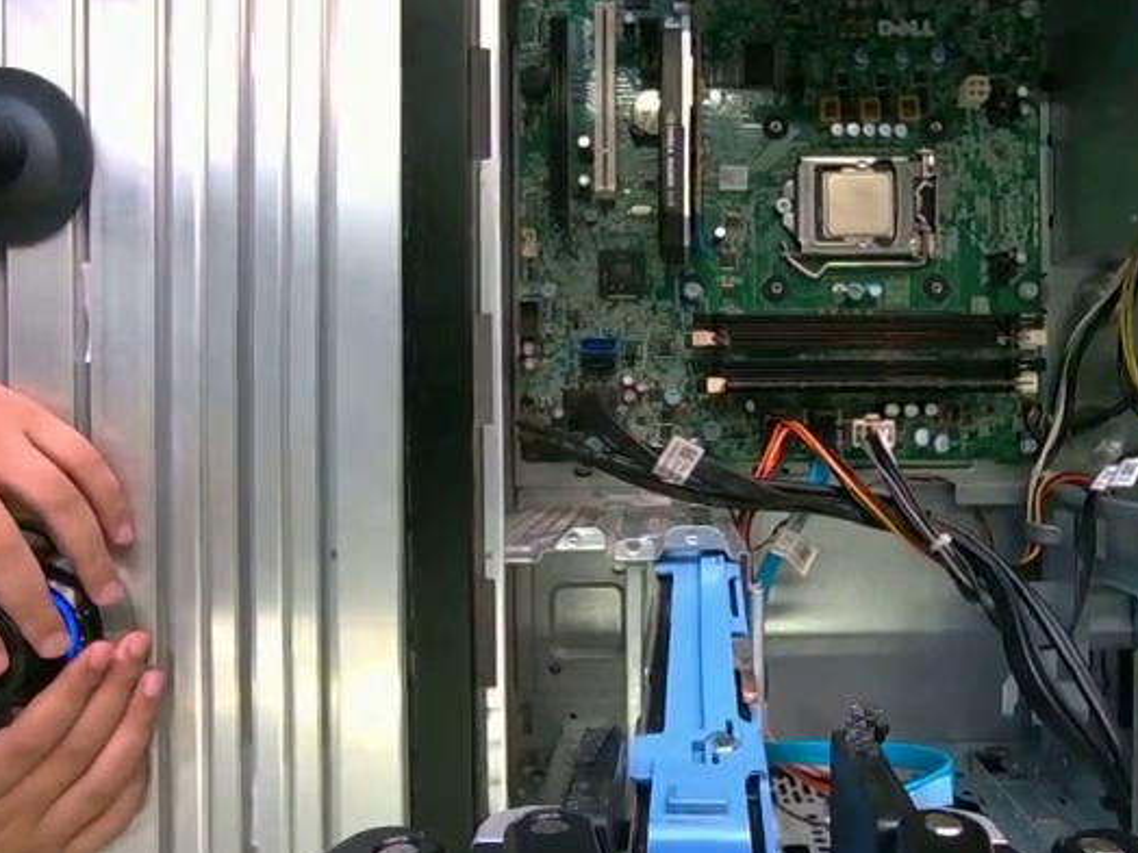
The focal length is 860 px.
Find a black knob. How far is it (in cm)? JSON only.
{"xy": [38, 131], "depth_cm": 40.4}
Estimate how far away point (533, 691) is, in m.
0.410
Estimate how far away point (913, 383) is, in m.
0.391
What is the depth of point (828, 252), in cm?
39.4
